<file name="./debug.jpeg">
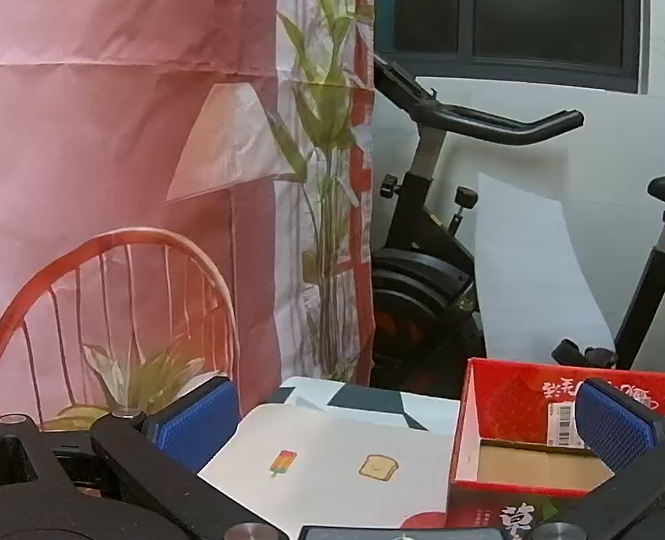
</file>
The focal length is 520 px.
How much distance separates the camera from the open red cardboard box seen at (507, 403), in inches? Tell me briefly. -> Looks like 23.4 in.
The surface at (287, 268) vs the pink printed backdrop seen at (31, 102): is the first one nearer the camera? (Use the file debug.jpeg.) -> No.
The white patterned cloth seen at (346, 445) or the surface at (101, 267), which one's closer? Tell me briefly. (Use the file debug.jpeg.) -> It looks like the surface at (101, 267) is nearer.
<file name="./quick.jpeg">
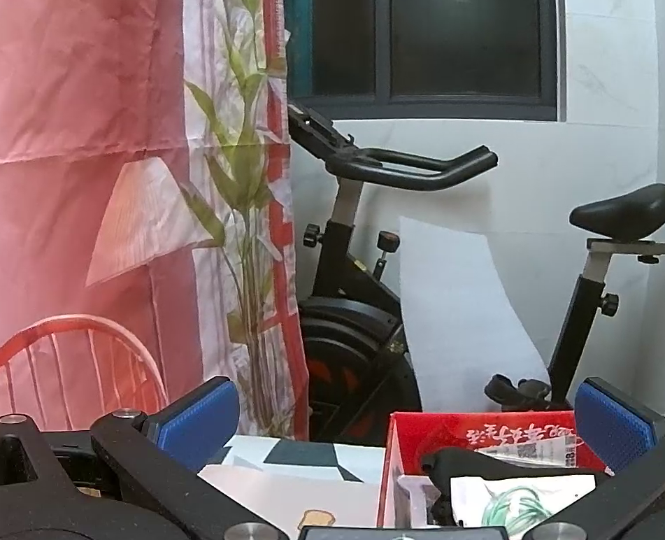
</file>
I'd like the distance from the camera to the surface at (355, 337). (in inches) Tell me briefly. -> Approximately 47.6 in.
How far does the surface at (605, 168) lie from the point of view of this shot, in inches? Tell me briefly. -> Estimated at 49.1 in.
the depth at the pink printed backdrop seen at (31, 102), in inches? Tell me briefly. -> Roughly 15.4 in.
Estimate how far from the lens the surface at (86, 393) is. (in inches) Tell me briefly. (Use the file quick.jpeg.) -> It's about 19.3 in away.
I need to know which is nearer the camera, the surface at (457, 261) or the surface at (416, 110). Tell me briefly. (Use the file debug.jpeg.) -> That's the surface at (416, 110).
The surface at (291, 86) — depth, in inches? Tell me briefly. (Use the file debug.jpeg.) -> Somewhere near 27.7 in.
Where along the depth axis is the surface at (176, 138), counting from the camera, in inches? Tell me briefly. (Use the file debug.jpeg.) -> That's 19.5 in.
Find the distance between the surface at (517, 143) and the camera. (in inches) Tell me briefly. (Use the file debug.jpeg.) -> 33.1 in.
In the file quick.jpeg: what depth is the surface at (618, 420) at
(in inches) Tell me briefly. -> 4.0 in, roughly.
